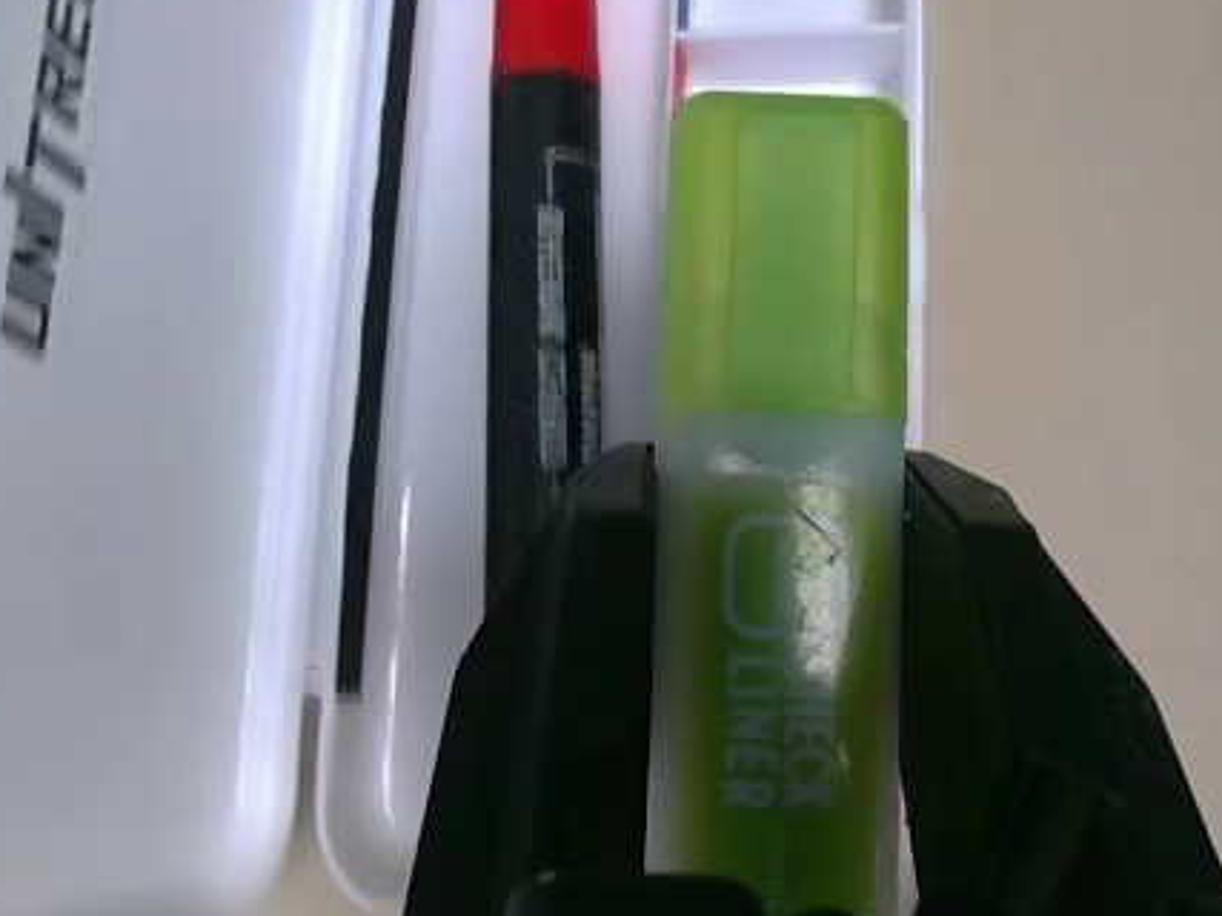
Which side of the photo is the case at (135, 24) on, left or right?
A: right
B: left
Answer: B
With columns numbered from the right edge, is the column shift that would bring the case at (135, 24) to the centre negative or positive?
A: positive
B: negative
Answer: B
